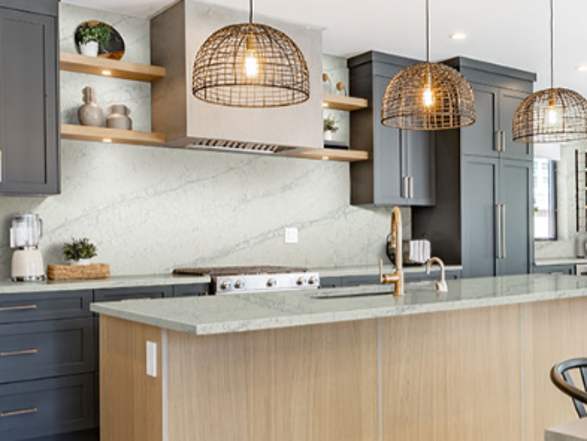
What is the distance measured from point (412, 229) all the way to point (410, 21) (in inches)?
79.3

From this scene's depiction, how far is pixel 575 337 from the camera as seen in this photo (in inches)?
146

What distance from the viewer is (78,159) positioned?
479 centimetres

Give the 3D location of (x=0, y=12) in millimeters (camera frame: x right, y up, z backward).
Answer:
(-1556, 1116, -4239)

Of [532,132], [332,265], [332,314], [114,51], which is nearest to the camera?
[332,314]

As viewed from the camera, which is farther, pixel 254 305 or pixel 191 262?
pixel 191 262

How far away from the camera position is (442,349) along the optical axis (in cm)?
317

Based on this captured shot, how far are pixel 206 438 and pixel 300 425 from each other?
0.39m

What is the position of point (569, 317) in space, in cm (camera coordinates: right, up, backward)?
(145, -51, -369)

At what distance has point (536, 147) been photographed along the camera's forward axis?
24.0ft

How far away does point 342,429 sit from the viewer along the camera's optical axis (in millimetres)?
2864

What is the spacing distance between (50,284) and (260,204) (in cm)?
179

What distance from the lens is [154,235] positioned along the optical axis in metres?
5.03

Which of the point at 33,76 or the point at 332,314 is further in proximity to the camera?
the point at 33,76

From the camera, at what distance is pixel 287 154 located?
544 cm

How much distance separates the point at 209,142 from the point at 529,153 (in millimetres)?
2988

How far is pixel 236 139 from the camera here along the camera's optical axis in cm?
479

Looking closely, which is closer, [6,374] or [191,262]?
[6,374]

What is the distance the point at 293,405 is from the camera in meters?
2.74

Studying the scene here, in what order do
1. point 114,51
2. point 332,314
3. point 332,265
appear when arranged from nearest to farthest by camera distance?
point 332,314
point 114,51
point 332,265

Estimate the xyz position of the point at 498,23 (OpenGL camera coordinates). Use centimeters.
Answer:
(139, 133, -487)

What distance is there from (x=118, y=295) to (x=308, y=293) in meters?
1.43

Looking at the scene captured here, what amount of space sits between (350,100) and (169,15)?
1488mm
